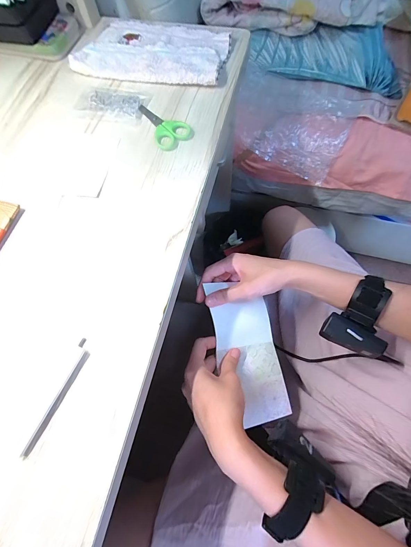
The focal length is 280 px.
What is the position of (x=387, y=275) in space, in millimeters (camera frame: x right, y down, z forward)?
(735, 8, 1118)

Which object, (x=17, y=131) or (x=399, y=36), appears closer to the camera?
(x=17, y=131)

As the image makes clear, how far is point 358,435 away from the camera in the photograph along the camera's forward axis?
0.329 meters

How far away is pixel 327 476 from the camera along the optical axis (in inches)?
11.46

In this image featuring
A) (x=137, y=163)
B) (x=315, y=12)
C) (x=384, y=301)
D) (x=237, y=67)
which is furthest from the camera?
(x=315, y=12)

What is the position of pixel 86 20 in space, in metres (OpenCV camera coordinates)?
(-0.204, -0.434, 0.475)

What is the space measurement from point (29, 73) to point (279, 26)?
55.5 centimetres

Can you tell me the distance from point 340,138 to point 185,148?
0.460m

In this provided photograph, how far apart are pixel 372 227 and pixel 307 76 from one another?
51.2cm

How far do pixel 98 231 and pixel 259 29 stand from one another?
2.176 ft

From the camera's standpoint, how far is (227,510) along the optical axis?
1.233ft

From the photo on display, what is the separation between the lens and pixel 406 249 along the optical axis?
3.228ft

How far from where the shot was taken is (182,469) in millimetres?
439

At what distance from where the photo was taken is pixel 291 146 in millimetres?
646

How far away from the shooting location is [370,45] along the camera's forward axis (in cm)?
67.0

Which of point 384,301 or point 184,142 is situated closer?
point 384,301

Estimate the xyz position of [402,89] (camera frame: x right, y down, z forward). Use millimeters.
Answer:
(494, -463, 696)

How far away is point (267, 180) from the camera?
2.391ft

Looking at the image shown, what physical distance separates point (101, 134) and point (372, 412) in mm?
495

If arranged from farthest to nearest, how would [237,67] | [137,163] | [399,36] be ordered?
1. [399,36]
2. [237,67]
3. [137,163]

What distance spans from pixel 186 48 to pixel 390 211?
63.9 cm

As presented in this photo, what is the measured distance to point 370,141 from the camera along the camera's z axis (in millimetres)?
637

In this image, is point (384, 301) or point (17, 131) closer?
point (384, 301)
